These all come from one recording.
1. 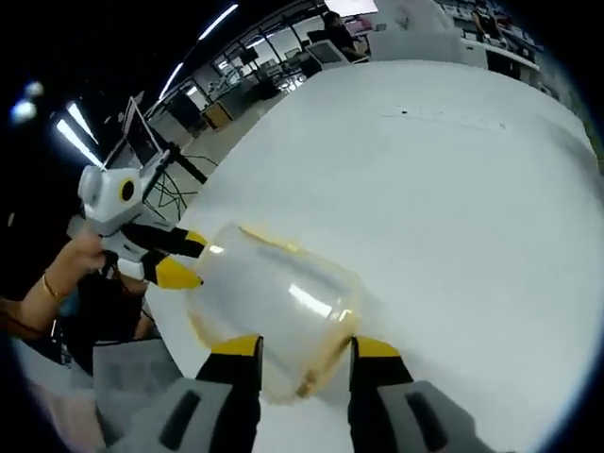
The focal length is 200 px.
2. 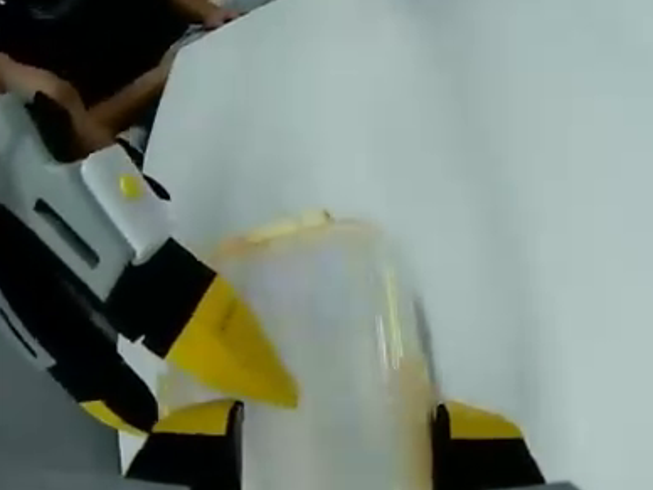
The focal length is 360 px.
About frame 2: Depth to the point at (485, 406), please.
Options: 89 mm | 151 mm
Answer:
151 mm
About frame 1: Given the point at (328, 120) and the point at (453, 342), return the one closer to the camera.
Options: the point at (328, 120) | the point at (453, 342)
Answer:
the point at (453, 342)
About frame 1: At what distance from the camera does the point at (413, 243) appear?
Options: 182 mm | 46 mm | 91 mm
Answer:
182 mm
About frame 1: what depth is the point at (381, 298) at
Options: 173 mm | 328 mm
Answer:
173 mm
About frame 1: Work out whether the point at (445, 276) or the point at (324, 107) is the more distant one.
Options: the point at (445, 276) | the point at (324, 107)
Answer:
the point at (324, 107)
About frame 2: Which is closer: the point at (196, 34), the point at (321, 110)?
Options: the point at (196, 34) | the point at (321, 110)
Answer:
the point at (321, 110)
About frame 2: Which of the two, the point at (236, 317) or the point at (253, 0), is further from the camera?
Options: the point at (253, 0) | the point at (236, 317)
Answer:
the point at (253, 0)
